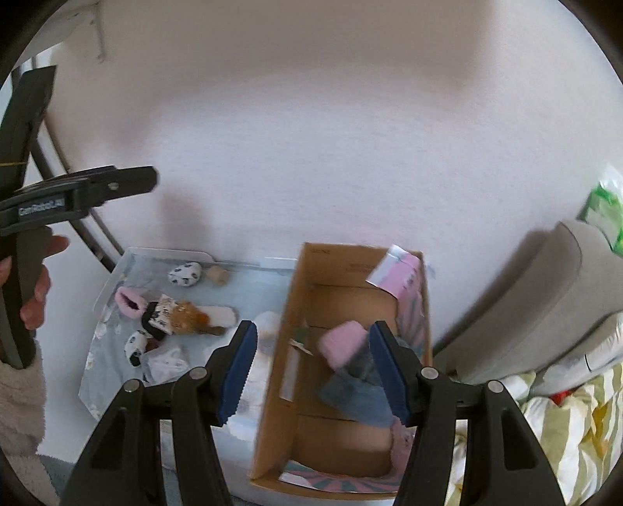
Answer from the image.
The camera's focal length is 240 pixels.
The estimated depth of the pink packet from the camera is 35.1 centimetres.
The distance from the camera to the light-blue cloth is 42.0 centimetres.
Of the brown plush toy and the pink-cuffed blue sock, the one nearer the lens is the pink-cuffed blue sock.
